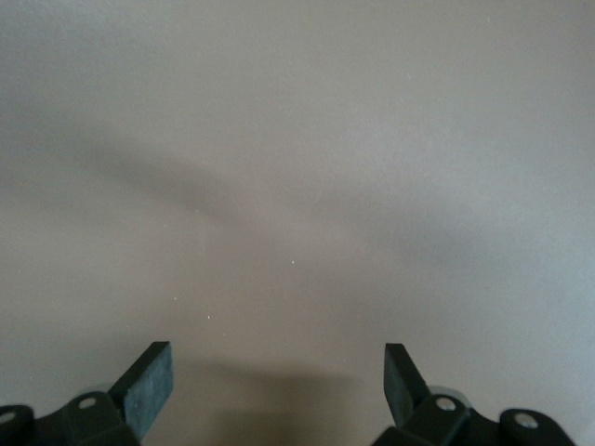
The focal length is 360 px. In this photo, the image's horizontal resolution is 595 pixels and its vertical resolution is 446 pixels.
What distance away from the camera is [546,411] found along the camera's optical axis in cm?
43.9

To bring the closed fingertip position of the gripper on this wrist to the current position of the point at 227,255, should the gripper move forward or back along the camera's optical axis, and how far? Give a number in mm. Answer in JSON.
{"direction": "forward", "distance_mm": 158}

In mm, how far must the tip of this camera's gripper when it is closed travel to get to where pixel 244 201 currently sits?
172

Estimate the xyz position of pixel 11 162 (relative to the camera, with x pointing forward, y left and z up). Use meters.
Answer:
(0.276, 0.224, 0.050)

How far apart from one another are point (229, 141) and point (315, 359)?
232 mm

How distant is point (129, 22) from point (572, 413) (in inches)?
24.71

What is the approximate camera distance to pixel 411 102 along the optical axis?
30.1 cm

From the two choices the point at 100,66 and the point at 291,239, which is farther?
the point at 291,239

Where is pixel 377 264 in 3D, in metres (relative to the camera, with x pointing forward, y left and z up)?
(0.345, -0.074, -0.036)

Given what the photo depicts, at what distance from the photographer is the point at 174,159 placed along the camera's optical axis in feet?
0.955

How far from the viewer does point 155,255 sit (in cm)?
31.5

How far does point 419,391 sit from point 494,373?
36.6 cm

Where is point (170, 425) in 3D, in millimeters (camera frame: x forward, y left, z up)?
(374, 136, -208)

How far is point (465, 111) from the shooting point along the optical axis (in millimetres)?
309

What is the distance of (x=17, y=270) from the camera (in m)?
0.304

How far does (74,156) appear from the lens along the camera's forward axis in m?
0.281

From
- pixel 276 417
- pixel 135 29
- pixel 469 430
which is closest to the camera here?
pixel 469 430

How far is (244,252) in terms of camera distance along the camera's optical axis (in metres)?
0.324

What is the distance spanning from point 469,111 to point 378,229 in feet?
0.421

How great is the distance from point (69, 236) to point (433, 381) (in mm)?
394

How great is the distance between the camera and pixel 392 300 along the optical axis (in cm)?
36.0

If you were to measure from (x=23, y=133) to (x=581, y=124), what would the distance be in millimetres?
470

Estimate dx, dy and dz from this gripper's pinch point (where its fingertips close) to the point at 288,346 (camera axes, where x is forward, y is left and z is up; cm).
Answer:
(19.7, 0.2, -5.7)

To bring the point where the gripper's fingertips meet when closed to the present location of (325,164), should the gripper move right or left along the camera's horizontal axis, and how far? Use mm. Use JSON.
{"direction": "right", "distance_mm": 32}

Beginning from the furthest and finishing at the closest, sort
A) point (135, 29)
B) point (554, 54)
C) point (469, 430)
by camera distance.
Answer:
point (554, 54) > point (135, 29) > point (469, 430)

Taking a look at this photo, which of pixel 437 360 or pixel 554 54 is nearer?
pixel 554 54
